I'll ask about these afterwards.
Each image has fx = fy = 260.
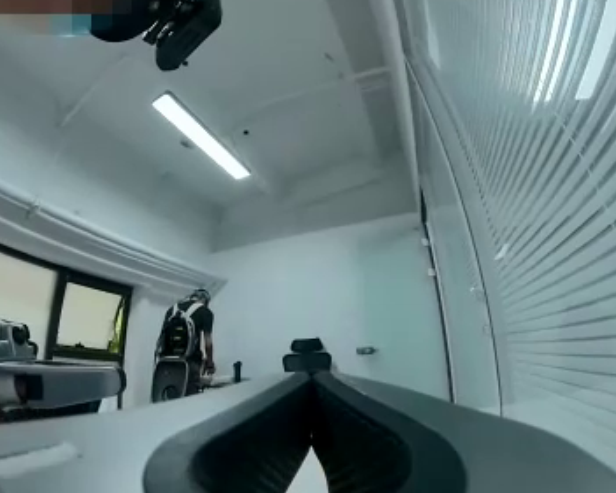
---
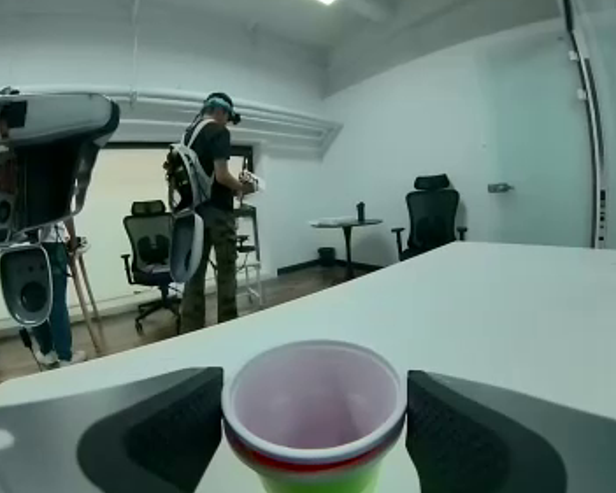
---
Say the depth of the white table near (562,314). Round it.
approx. 1 foot
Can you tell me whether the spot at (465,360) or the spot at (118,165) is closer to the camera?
the spot at (465,360)
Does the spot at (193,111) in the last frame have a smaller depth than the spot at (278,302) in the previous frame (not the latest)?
yes
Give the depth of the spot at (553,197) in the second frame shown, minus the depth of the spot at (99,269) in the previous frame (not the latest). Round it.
-3 feet
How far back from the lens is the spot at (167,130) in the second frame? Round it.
approx. 9 feet
